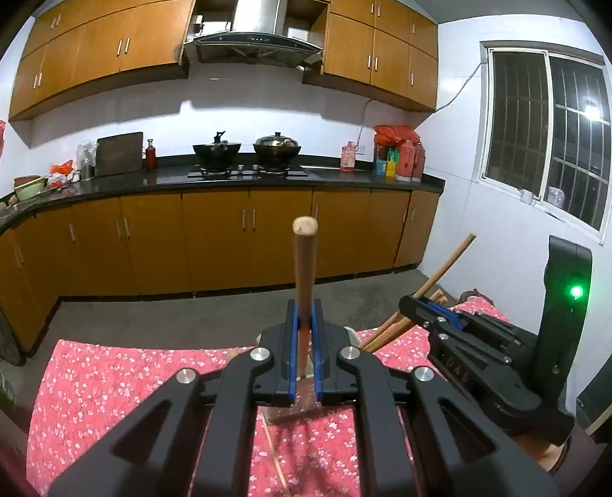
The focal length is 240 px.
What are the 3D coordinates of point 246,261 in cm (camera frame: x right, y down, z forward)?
(-36.8, 8.3, 145.8)

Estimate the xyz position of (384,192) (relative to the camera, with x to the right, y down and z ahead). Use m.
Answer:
(0.551, -0.394, 1.585)

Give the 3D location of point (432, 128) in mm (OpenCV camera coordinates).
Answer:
(1143, -1078, 1743)

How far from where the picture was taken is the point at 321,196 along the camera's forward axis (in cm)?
144.0

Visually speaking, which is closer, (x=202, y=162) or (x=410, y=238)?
(x=202, y=162)

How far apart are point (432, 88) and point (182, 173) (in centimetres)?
212.0

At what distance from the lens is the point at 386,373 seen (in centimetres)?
6.9

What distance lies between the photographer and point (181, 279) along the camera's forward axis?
1.349 m

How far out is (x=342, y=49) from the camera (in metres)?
1.208

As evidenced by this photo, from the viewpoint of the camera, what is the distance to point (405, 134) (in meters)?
1.813

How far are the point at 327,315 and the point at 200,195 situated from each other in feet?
3.411

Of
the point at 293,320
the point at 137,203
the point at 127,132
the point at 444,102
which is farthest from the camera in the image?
the point at 444,102

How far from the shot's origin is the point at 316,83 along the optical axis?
1526mm

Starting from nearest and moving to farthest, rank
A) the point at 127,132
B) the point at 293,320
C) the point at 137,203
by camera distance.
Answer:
the point at 293,320 → the point at 137,203 → the point at 127,132

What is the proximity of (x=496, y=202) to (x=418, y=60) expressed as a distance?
1316 millimetres

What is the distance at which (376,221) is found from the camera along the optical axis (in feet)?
5.474

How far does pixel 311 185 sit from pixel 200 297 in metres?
1.021

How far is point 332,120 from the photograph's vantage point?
1.791 m

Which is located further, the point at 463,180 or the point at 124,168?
the point at 463,180

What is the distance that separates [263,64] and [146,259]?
1601 mm

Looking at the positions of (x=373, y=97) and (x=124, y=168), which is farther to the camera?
(x=373, y=97)

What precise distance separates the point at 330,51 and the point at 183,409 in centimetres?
179.4

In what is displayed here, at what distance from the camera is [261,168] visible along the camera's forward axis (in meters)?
1.479
